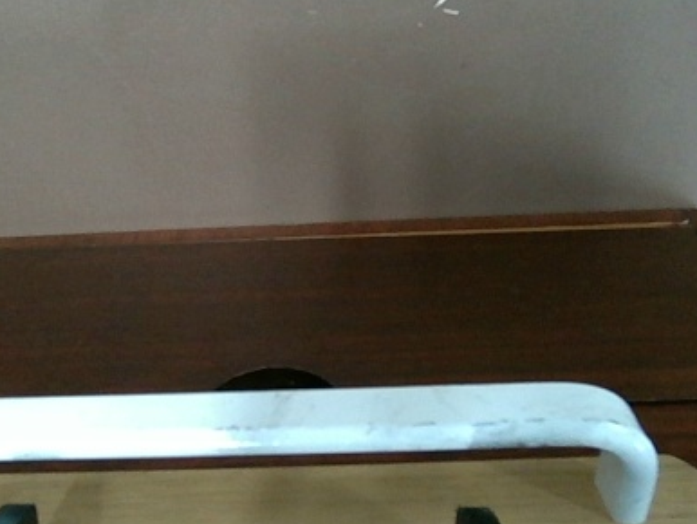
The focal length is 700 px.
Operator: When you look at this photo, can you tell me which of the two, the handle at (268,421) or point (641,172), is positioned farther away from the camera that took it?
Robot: point (641,172)
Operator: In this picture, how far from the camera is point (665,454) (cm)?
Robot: 18.4
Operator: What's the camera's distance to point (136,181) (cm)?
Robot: 28.1
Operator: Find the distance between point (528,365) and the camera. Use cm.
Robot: 21.5
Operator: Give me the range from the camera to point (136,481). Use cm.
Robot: 16.8
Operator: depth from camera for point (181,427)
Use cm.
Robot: 14.0
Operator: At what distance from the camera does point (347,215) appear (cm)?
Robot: 29.7
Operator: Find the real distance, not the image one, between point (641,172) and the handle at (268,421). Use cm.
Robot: 21.6
